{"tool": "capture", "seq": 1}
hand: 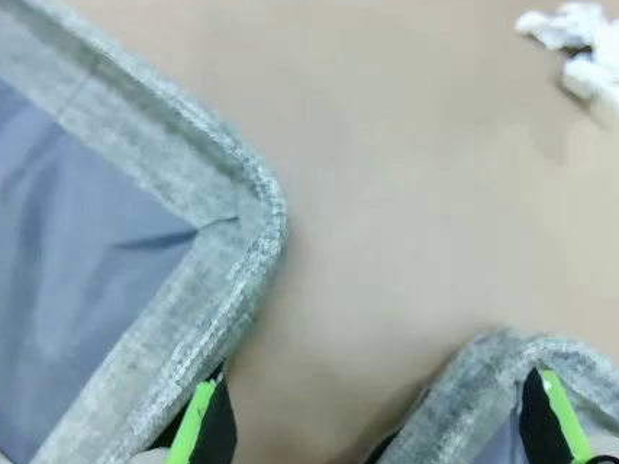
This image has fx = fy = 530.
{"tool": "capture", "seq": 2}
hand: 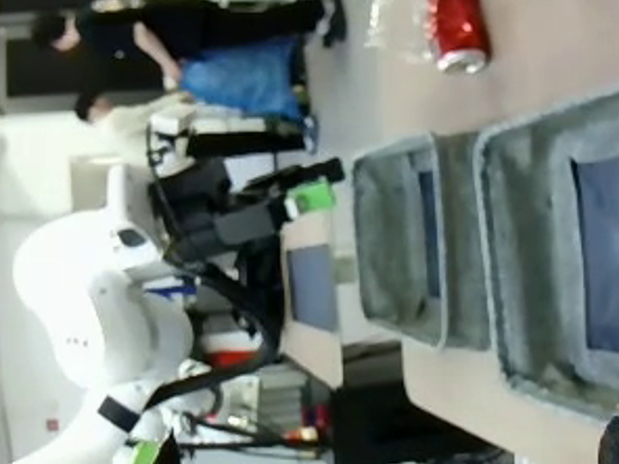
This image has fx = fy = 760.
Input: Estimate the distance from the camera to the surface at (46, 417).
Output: approx. 5.512 m
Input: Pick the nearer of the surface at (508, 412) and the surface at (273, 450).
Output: the surface at (508, 412)
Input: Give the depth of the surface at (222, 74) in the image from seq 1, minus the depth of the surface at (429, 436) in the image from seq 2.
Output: -1.790 m
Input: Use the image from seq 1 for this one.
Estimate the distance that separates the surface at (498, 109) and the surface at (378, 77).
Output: approx. 0.067 m
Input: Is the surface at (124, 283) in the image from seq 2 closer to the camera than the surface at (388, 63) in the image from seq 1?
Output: no
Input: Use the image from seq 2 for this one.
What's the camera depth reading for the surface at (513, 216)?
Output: approx. 0.637 m
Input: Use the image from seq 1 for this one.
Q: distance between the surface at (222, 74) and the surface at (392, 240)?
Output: approx. 0.120 m
